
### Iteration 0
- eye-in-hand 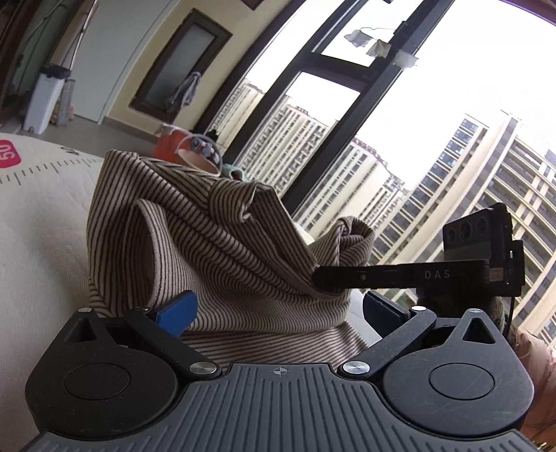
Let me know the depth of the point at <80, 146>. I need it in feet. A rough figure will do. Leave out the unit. 4
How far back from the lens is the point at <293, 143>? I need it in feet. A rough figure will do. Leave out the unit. 5

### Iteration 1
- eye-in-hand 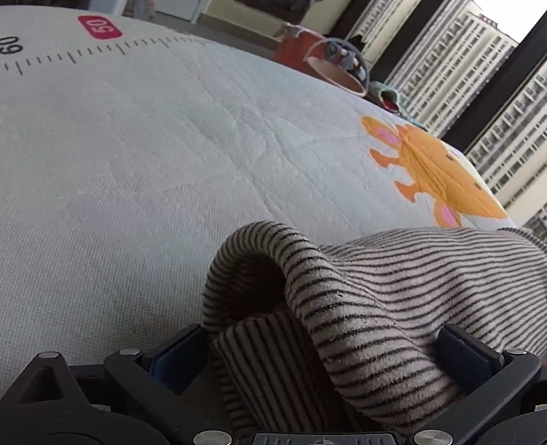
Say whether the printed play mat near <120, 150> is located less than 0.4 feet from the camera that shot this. No.

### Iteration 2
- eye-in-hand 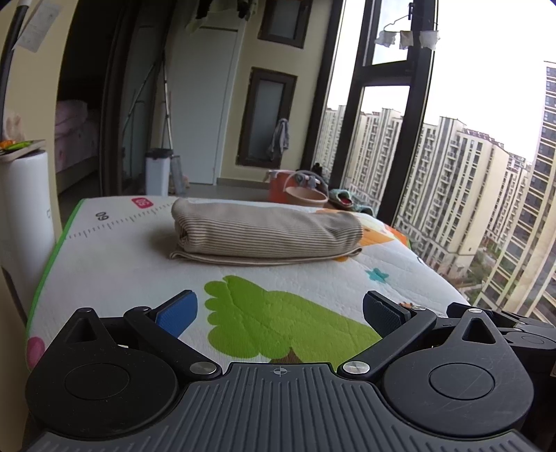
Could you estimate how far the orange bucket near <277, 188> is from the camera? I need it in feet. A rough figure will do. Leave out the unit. 6
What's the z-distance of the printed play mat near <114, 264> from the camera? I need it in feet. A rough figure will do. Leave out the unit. 1
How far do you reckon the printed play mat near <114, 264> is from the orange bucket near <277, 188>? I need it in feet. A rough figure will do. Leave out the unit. 5
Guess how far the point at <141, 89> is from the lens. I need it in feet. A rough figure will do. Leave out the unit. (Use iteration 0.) 5
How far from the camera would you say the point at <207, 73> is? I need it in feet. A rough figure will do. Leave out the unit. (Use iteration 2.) 6
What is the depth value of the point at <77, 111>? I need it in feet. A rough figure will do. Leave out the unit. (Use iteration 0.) 5
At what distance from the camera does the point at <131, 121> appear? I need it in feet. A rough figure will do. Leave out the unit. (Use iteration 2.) 6
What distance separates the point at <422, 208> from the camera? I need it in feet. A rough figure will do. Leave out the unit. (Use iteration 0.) 3
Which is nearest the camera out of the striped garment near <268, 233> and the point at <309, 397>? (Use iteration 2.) point at <309, 397>
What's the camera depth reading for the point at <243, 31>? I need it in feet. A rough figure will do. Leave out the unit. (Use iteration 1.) 7
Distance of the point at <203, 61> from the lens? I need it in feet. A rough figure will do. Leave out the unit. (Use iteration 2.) 6
